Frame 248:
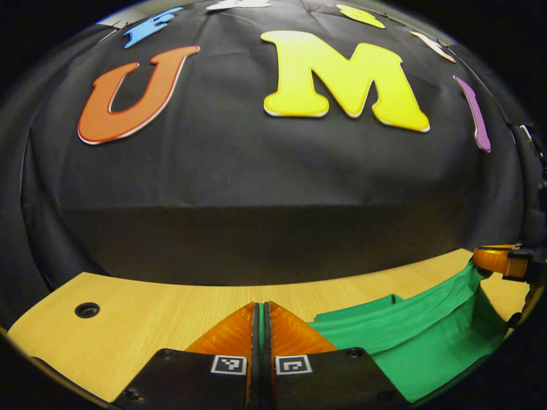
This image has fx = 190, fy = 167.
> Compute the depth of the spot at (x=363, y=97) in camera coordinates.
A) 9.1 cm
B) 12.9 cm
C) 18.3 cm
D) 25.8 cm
D)
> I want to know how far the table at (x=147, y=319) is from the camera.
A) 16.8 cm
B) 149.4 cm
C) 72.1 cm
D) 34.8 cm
A)
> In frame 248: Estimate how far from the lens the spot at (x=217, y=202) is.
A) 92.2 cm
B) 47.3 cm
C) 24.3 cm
C)
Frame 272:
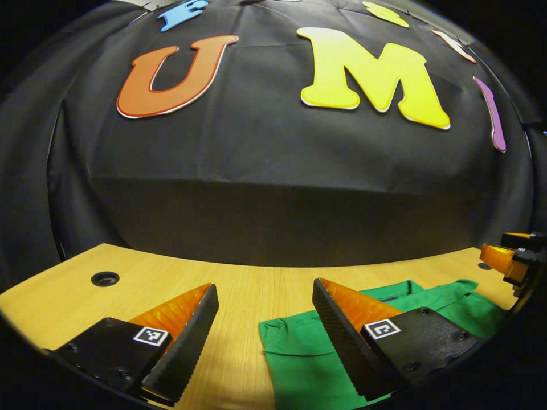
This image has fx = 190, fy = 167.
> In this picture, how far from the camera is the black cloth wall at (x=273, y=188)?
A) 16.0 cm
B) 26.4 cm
B)
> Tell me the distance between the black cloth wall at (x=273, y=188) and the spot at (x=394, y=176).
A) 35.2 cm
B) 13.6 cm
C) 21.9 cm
C)
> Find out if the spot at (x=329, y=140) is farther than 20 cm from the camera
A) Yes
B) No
A)
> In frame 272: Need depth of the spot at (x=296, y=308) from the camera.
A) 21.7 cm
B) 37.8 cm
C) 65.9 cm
A)
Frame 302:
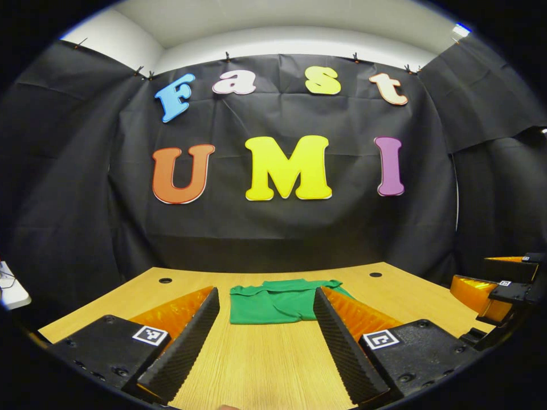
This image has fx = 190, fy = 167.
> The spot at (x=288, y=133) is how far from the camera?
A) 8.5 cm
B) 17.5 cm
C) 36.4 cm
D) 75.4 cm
D)
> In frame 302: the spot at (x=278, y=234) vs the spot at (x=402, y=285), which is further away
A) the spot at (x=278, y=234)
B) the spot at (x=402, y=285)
A)
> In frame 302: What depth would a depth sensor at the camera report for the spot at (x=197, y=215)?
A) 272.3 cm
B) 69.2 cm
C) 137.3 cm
B)
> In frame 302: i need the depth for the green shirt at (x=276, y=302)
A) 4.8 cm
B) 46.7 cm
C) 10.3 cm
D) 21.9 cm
B)
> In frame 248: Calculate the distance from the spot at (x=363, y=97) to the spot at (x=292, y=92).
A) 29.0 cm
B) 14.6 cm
B)
